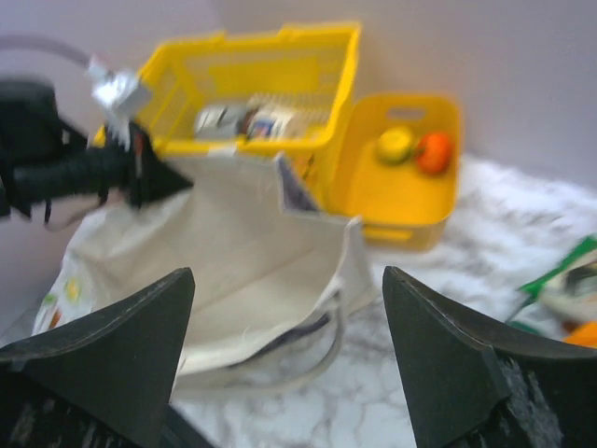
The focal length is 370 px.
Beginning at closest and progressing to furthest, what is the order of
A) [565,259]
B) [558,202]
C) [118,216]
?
[118,216] < [565,259] < [558,202]

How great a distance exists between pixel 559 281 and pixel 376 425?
32.7 cm

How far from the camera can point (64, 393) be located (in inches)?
2.72

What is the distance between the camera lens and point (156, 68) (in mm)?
790

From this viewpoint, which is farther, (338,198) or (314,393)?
(338,198)

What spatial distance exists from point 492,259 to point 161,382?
2.070ft

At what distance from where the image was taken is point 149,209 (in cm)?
48.6

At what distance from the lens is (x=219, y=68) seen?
2.648 feet

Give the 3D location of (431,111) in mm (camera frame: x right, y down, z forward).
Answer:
(262, -230, 732)

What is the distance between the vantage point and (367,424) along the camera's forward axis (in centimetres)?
53.2

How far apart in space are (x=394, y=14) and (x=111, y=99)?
0.498 meters

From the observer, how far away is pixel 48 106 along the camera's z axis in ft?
1.162

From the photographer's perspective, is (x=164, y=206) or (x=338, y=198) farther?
(x=338, y=198)

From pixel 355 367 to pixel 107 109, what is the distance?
0.494 metres

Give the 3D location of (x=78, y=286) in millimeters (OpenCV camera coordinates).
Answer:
(-277, 75, 451)

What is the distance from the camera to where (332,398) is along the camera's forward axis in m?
0.562

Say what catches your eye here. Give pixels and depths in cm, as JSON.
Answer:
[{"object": "tote", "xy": [242, 243], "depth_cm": 56.0}]

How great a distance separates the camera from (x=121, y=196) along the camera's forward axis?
45.6 centimetres
